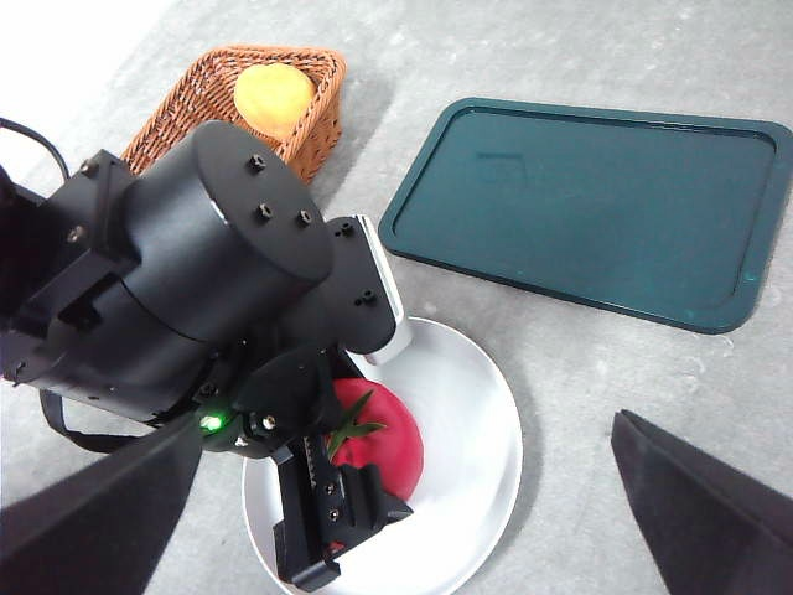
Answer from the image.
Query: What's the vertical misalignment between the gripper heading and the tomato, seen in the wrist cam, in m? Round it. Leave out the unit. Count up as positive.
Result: -0.11
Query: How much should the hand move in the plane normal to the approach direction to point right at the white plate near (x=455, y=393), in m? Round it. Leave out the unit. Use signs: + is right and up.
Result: 0.03, -0.12
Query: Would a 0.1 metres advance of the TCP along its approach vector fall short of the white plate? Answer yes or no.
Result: yes
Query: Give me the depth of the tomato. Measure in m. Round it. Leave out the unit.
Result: 0.29
